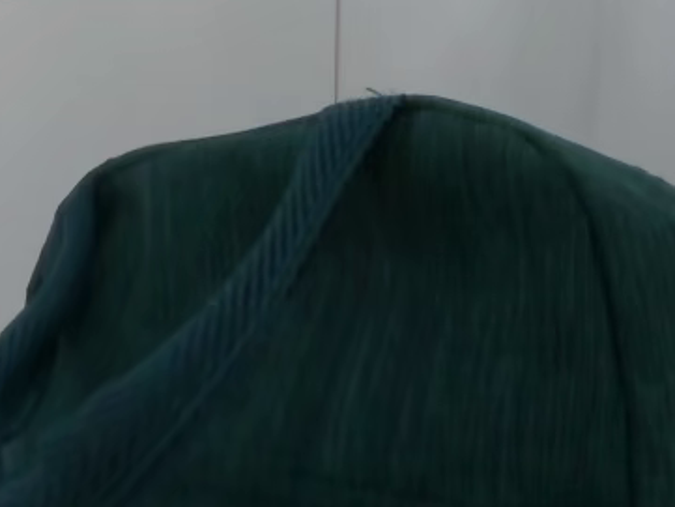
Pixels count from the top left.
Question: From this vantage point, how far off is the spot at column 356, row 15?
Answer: That's 0.721 m.

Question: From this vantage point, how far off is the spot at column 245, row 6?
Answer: That's 0.641 m.

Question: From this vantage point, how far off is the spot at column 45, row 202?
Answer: That's 0.536 m.

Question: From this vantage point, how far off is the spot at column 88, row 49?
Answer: That's 0.554 m.

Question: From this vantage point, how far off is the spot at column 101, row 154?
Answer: That's 0.562 m.

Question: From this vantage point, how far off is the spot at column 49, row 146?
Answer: That's 0.537 m.

